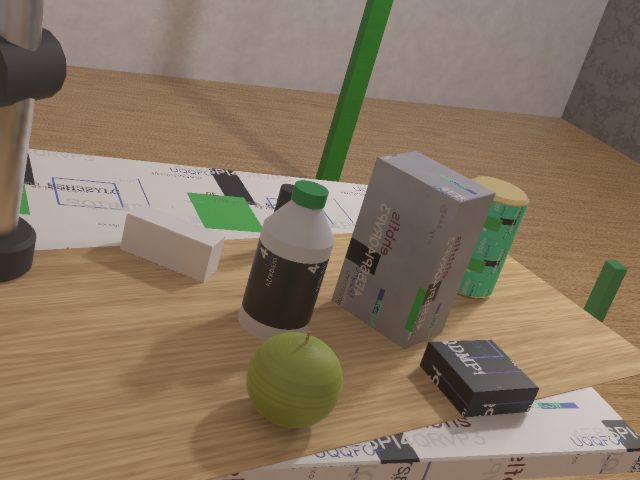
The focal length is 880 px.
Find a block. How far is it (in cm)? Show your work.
Pixel: (172, 242)
Opposite edges: (125, 224), (218, 260)
Apparent size = √((218 − 125)² + (260 − 224)²) = 100 px
Physical size ≈ 9.5 cm
Depth = focal length × physical size ÷ apparent size = 880 × 9.5 ÷ 100 = 83.6 cm
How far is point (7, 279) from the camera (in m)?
0.75
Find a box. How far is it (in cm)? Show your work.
Pixel: (411, 246)
Opposite edges: (376, 329), (440, 164)
Apparent size = √((440 − 376)² + (329 − 164)²) = 177 px
Physical size ≈ 16.8 cm
Depth = focal length × physical size ÷ apparent size = 880 × 16.8 ÷ 177 = 83.5 cm
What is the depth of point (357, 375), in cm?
77.0
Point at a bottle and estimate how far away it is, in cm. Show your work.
Pixel: (288, 265)
Opposite edges: (256, 251), (324, 271)
Apparent size = √((324 − 256)² + (271 − 251)²) = 71 px
Physical size ≈ 6.1 cm
Depth = focal length × physical size ÷ apparent size = 880 × 6.1 ÷ 71 = 75.6 cm
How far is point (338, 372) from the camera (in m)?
0.66
